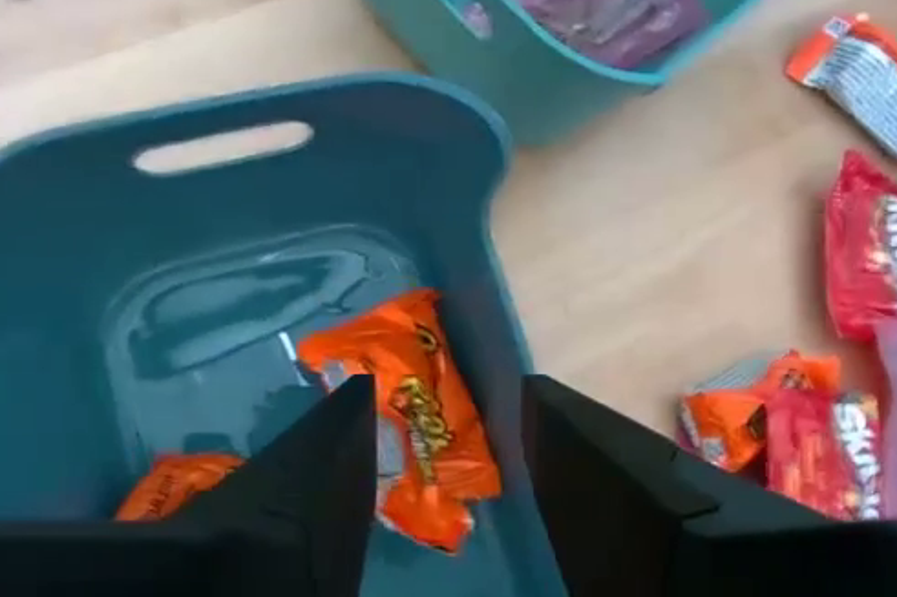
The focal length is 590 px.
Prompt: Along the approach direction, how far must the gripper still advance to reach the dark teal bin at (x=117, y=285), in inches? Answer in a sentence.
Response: Looking down the gripper's axis, the fingertips are behind the dark teal bin at (x=117, y=285) by 3.5 in.

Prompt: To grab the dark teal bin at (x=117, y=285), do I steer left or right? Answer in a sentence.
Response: The side of the gripper that the dark teal bin at (x=117, y=285) is on is the left.

